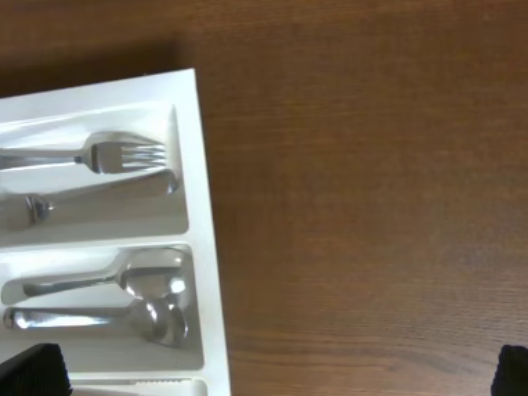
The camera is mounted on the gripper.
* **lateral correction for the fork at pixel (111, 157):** Left
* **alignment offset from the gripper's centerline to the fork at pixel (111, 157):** 141 mm to the left; 52 mm down
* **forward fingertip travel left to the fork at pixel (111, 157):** 289 mm
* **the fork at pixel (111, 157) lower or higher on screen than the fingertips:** Higher
